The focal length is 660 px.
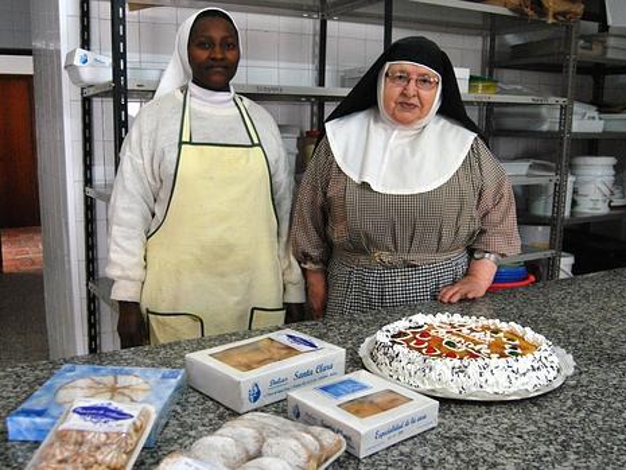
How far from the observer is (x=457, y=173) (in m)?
1.78

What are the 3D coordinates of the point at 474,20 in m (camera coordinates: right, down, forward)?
(0.87, -1.15, 3.61)

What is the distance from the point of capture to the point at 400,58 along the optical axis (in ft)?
5.67

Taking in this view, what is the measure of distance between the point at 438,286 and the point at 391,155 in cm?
37

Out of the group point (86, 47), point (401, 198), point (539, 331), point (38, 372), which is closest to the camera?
point (38, 372)

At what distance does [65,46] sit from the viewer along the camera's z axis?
255cm

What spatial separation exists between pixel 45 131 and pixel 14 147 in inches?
210

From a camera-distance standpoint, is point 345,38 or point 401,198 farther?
point 345,38

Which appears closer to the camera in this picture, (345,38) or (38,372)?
(38,372)

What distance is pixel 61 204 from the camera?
2.76 m

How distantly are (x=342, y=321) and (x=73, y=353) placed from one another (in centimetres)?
177

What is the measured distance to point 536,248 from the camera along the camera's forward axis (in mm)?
3627

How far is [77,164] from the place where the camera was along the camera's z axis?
264 centimetres

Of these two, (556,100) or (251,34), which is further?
(556,100)

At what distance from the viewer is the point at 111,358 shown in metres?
1.22

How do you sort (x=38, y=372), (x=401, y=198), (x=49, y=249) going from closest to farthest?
(x=38, y=372) < (x=401, y=198) < (x=49, y=249)

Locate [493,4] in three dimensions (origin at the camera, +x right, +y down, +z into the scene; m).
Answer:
(0.86, -1.10, 3.21)

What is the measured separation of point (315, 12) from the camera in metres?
3.08

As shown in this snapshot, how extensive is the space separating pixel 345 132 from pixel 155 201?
596mm

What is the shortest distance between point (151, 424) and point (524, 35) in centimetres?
351

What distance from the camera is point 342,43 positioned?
3.21 m

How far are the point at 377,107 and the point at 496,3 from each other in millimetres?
1692

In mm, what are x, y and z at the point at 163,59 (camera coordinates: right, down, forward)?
(-633, -742, 2773)
